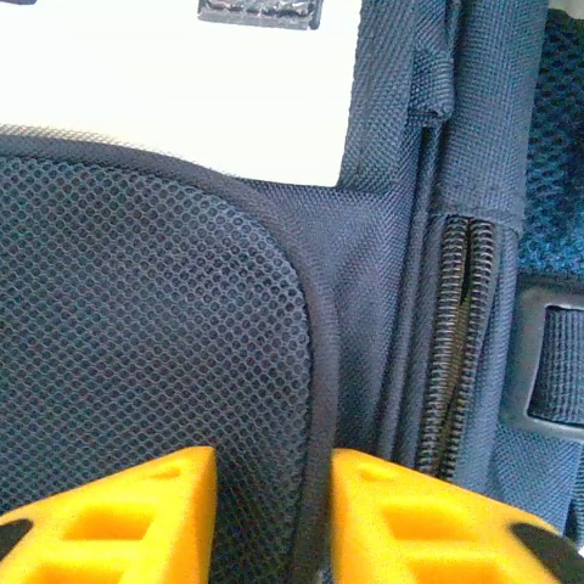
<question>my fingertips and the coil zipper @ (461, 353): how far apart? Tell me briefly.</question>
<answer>The distance separating the coil zipper @ (461, 353) from the fingertips is 4.7 cm.</answer>
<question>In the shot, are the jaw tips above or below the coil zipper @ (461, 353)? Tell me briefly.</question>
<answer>In the shot, the jaw tips are below the coil zipper @ (461, 353).</answer>
